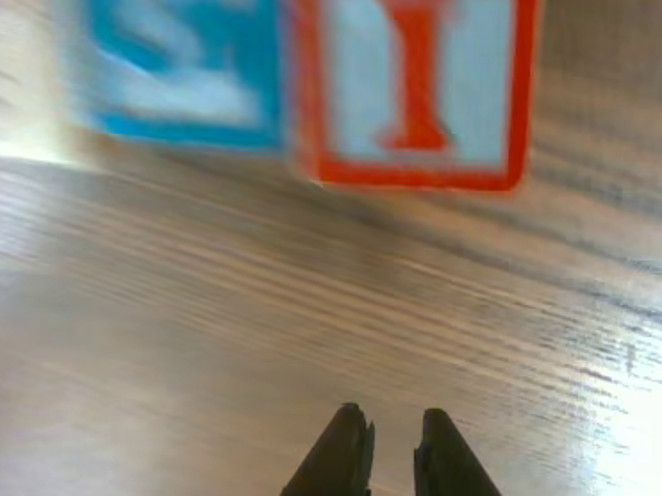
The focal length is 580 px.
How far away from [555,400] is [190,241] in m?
0.082

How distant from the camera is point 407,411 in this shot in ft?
0.415

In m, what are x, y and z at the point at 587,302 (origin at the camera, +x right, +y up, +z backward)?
(0.048, -0.010, -0.104)

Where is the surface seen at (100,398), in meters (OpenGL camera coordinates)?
(-0.057, -0.038, -0.153)

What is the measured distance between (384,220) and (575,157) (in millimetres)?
36

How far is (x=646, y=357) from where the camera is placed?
0.105 metres

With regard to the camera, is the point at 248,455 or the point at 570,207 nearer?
the point at 570,207

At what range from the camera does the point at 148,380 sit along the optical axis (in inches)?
5.71

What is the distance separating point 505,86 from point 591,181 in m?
0.040

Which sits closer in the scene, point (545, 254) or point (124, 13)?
point (124, 13)

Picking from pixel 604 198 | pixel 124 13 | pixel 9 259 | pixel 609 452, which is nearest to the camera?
pixel 124 13

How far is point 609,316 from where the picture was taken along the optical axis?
104 millimetres

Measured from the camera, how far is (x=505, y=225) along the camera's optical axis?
0.336 feet

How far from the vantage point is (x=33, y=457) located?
17.0 centimetres

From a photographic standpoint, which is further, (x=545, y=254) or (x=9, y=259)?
(x=9, y=259)

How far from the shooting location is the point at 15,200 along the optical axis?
133 millimetres

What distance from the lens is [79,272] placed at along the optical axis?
0.137 metres

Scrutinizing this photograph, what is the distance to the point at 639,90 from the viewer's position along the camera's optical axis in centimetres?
8.6

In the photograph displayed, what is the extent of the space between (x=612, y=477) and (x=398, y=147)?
9.3cm

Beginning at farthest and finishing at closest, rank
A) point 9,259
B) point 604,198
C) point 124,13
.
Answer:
1. point 9,259
2. point 604,198
3. point 124,13

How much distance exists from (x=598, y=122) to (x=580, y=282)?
0.098ft

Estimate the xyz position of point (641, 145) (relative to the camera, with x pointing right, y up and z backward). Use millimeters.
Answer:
(51, 17, -90)

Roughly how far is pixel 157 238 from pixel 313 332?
38mm
